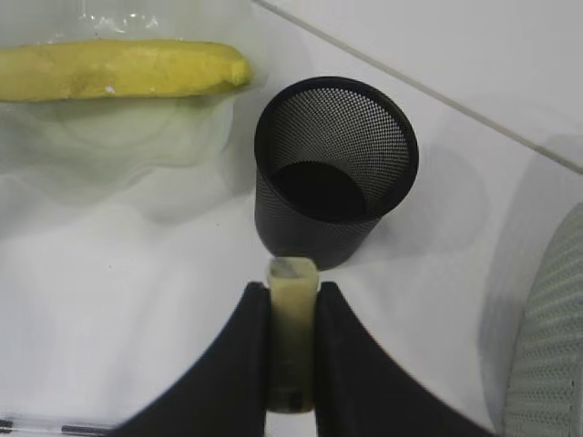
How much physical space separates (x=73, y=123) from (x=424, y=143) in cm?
26.2

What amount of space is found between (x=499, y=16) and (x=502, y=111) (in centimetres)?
10.0

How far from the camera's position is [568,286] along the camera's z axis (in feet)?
0.789

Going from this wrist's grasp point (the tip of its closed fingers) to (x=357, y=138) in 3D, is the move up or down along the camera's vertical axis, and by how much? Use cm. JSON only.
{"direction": "up", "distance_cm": 6.4}

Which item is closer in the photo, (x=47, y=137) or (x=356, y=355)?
(x=356, y=355)

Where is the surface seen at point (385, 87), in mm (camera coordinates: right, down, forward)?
(75, -92, 363)

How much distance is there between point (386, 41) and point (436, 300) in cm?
21.9

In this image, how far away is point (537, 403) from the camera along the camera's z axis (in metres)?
0.228

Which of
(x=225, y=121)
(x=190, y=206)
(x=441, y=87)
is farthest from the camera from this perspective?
(x=441, y=87)

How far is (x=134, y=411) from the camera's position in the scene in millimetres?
262

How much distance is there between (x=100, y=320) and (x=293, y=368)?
21.7cm

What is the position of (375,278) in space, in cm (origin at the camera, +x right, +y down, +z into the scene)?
(5.6, 5.2, 30.2)

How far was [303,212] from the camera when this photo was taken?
0.681 ft

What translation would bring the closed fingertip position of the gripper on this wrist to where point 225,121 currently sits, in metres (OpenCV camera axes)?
(-0.041, -0.075, 0.157)

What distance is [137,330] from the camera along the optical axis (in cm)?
27.8

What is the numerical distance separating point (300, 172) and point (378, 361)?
24.6cm

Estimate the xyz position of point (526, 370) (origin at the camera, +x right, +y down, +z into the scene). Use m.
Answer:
(0.130, 0.095, 0.253)

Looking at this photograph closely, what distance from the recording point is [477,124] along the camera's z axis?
355mm

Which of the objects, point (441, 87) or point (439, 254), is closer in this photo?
point (439, 254)

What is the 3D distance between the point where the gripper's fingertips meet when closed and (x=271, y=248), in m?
0.172

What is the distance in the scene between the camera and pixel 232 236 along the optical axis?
30.6 centimetres

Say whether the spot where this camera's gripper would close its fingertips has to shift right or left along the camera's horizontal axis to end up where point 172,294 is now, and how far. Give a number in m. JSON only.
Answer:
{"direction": "left", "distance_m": 0.076}

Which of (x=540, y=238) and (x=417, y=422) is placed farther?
(x=540, y=238)

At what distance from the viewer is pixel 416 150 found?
0.224 m

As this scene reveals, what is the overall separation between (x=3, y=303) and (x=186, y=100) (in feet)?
0.591

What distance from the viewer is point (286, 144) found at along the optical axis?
286 mm

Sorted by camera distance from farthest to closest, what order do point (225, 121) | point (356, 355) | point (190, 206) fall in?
point (190, 206)
point (225, 121)
point (356, 355)
